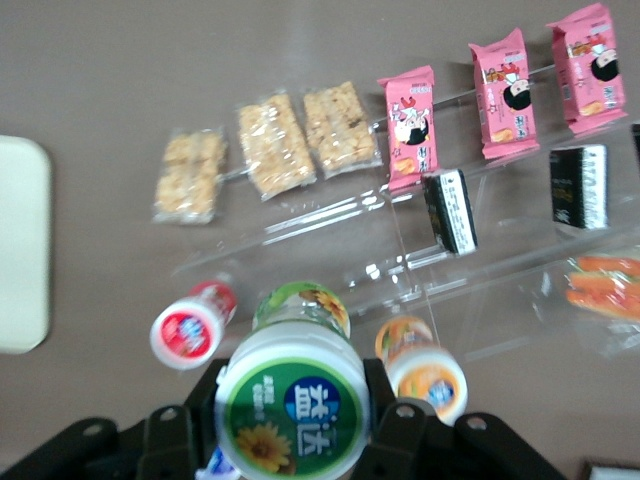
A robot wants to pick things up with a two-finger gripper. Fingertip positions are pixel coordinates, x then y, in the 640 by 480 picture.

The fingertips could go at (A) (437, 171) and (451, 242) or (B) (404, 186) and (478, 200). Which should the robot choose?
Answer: B

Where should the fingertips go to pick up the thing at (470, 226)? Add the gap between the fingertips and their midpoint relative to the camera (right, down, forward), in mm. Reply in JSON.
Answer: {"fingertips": [[407, 209], [480, 205]], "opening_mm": 70, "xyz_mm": [114, -32, 367]}

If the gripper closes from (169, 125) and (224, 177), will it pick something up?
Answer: No

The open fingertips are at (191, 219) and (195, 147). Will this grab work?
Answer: No

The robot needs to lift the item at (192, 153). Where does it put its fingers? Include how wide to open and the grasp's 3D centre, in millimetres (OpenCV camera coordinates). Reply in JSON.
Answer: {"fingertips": [[158, 176], [228, 191]], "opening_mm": 82, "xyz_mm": [-152, -66, 446]}

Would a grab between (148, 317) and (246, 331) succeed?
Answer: Yes

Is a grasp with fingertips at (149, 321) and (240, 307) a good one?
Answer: Yes

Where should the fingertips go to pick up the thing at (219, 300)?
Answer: [[164, 296], [229, 350]]

